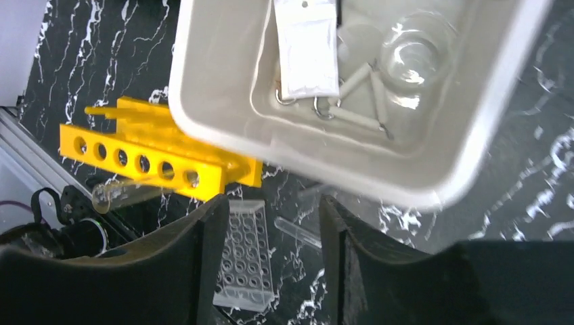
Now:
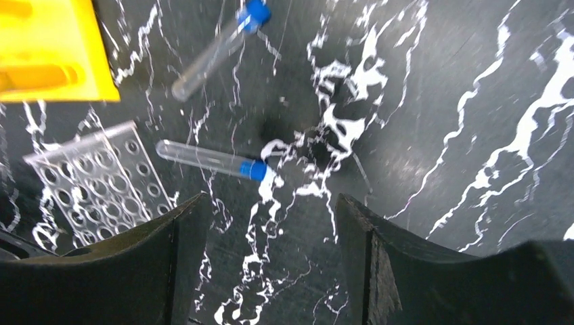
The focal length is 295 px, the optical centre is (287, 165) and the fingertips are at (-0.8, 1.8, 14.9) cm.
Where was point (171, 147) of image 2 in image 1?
[282, 221]
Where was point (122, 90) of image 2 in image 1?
[264, 182]
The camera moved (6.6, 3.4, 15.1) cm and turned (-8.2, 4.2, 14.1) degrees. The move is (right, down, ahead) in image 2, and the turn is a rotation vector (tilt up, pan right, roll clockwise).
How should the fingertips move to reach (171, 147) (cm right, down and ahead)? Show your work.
In image 1: (282, 221)
Lens distortion: small
With the camera's turn undone = (282, 221) rotated by (8.2, -4.2, -14.1) degrees = (269, 181)
Shift in x = 269 − 171 = 98 px
Pixels from centre = 269 − 287 = -18 px
Depth = (focal length × move right − pixels from centre × move ahead) / shift = (295 × 6.6 − (-18) × 15.1) / 98 = (1947 − (-271.8)) / 98 = 2218.8 / 98 = 22.6 cm
Right of the camera = (x − centre x) × depth / focal length = (171 − 287) × 22.6 / 295 = -8.9 cm
Down from the camera = (y − centre y) × depth / focal length = (147 − 165) × 22.6 / 295 = -1.4 cm
Offset = (right, down, depth) − fingertips = (-8.9, -1.4, 22.6) − (-0.8, 1.8, 14.9) = (-8.1, -3.2, 7.7) cm
Between the fingers? no
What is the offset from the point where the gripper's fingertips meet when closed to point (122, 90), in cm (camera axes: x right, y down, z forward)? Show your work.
In image 1: (264, 182)
Lens distortion: small
With the camera's turn undone = (264, 182) rotated by (8.2, -4.2, -14.1) degrees = (242, 148)
Shift in x = 242 − 122 = 120 px
Pixels from centre = 242 − 287 = -45 px
Depth = (focal length × move right − pixels from centre × move ahead) / shift = (295 × 6.6 − (-45) × 15.1) / 120 = (1947 − (-679.5)) / 120 = 2626.5 / 120 = 21.9 cm
Right of the camera ≈ -12.4 cm
Down from the camera ≈ -5.6 cm
Offset = (right, down, depth) − fingertips = (-12.4, -5.6, 21.9) − (-0.8, 1.8, 14.9) = (-11.6, -7.4, 7.0) cm
Between the fingers? no
